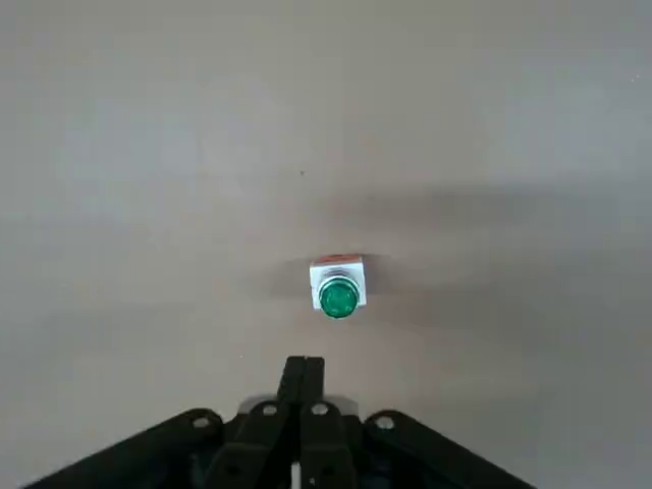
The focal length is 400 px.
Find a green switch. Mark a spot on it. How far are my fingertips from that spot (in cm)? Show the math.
Where the fingertips would meet: pixel (306, 378), depth: about 15.6 cm
Green switch: pixel (338, 290), depth: about 23.8 cm
Ahead = object depth - fingertip depth = 23.8 - 15.6 = 8.2 cm
Right of the fingertips: about 1.5 cm
Down from the fingertips: about -2.6 cm
Straight-line distance = sqrt(ahead^2 + right^2 + down^2) = sqrt(8.2^2 + 1.5^2 + (-2.6)^2) = 8.7 cm
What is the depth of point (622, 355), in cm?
31.7
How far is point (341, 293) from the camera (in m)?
0.238
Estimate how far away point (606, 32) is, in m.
0.275
